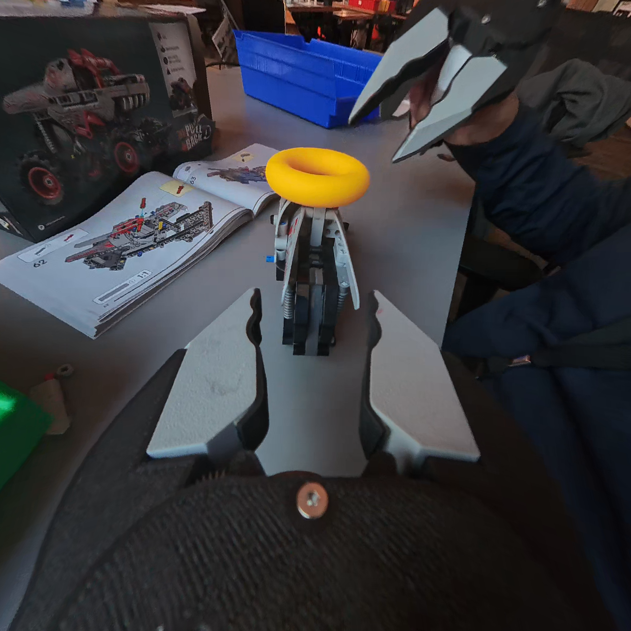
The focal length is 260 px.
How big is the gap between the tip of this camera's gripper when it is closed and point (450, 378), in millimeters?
89

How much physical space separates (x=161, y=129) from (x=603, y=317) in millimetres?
473

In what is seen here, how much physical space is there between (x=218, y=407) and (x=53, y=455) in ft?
0.484

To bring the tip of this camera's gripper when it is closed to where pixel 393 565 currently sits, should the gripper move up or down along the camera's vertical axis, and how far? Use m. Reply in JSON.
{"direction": "down", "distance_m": 0.055}

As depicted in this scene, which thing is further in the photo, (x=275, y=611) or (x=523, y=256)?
(x=523, y=256)

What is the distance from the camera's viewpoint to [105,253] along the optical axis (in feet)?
0.791

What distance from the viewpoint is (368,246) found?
302 millimetres

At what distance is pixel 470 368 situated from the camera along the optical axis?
24.9 centimetres

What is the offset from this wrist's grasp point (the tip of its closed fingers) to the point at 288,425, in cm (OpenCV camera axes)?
(-1.7, 8.5, 1.7)

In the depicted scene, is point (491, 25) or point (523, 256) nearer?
point (491, 25)

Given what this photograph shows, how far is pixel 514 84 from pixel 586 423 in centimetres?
24.2

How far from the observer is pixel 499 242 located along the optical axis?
0.969m

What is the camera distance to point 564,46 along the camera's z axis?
0.974m

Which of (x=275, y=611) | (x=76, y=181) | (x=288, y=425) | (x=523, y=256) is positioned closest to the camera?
(x=275, y=611)

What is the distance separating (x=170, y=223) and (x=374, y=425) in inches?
11.08

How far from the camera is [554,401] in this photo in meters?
0.191

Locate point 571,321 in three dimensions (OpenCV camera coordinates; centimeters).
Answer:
(21.6, 0.5, 22.4)

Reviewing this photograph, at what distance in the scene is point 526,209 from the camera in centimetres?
32.2

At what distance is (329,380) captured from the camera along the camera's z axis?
0.192 meters

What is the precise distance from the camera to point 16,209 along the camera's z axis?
21.9 cm

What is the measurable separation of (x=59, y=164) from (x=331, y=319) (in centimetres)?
28.2

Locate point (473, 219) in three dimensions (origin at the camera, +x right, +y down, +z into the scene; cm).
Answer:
(55.6, -33.7, 93.2)

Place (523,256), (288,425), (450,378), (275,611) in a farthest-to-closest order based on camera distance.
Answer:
(523,256), (288,425), (450,378), (275,611)

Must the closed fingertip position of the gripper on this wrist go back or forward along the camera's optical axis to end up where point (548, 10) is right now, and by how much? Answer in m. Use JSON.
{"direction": "forward", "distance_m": 0.040}

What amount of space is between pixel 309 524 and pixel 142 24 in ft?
1.371

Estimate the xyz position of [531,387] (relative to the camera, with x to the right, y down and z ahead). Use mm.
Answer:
(169, 56, 207)
